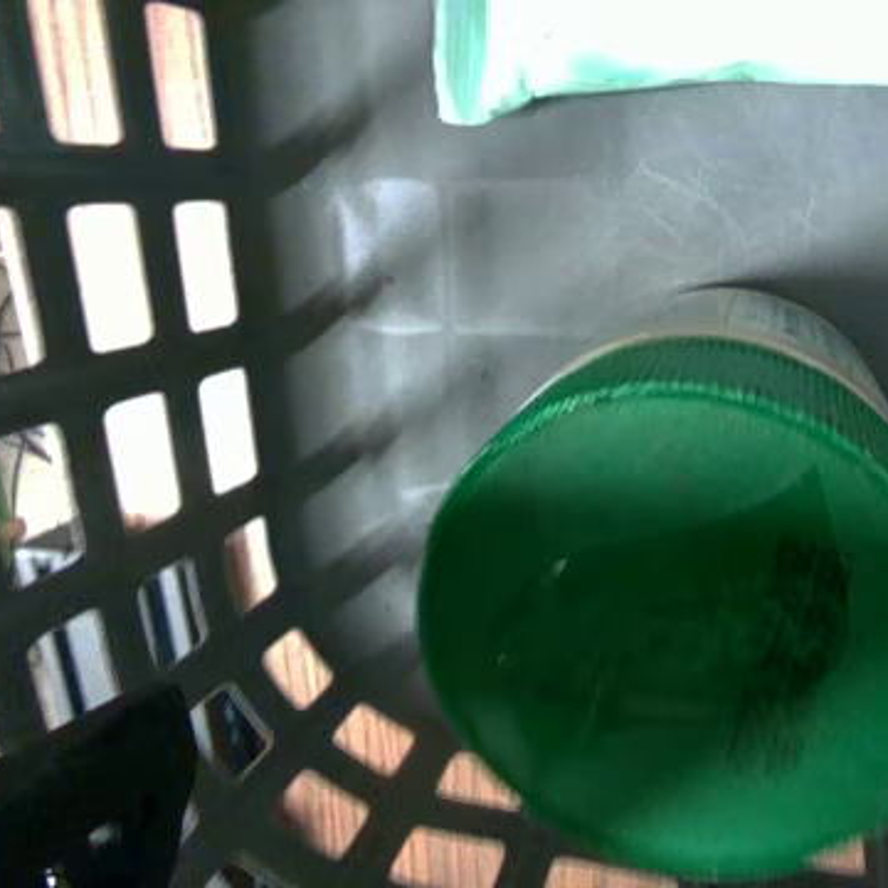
Expressed in the hand's own frame, the displacement to the pale green packet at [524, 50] is 7mm to the left, 73mm up and 87mm forward.
